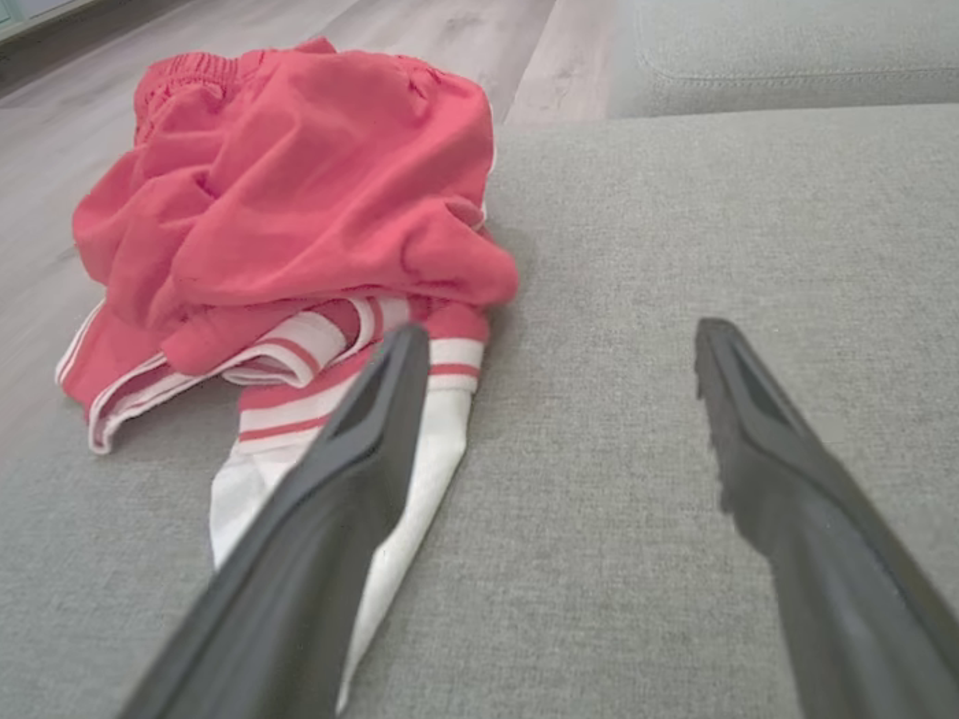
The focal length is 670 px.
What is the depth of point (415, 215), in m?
0.218
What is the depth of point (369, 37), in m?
1.934
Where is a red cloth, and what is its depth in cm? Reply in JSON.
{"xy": [281, 222], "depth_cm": 21.1}
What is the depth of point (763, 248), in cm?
28.3
